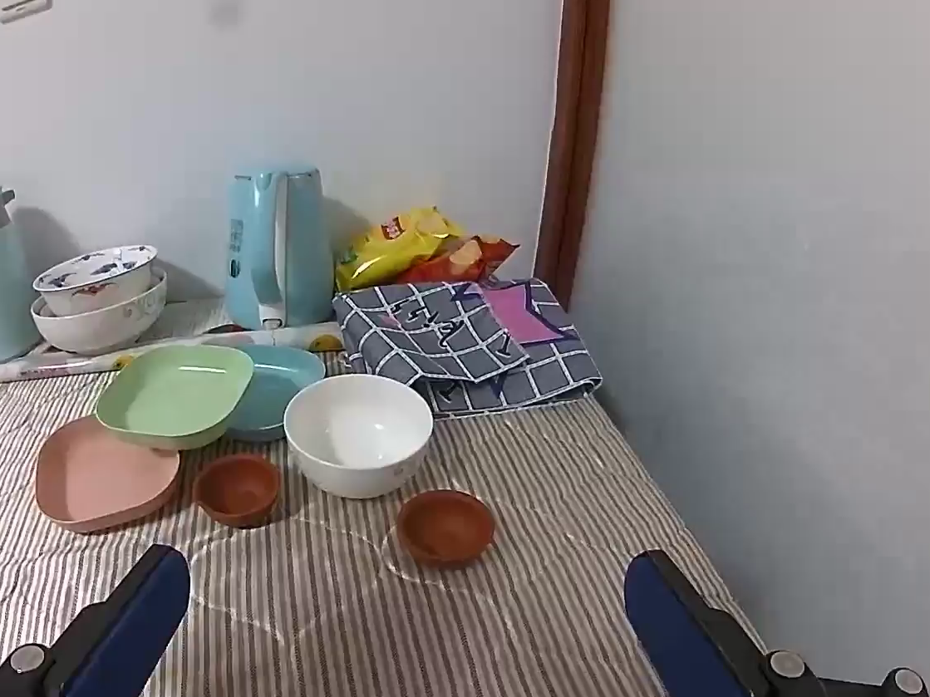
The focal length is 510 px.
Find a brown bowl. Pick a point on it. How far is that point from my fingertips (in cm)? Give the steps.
Where the fingertips would meet: pixel (413, 546), depth ≈ 12.9 cm
Brown bowl: pixel (445, 530), depth ≈ 38.9 cm
Ahead = object depth − fingertip depth = 38.9 − 12.9 = 26.0 cm
Right of the fingertips ≈ 2.7 cm
Down from the fingertips ≈ 6.1 cm
Total distance = √(ahead² + right² + down²) = √(26.0² + 2.7² + 6.1²) = 26.8 cm
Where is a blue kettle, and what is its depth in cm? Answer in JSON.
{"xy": [279, 272], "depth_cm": 57.0}
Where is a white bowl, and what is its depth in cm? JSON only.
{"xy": [357, 433], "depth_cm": 46.0}
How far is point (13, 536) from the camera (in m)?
0.345
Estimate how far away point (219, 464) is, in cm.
40.7
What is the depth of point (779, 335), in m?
0.399
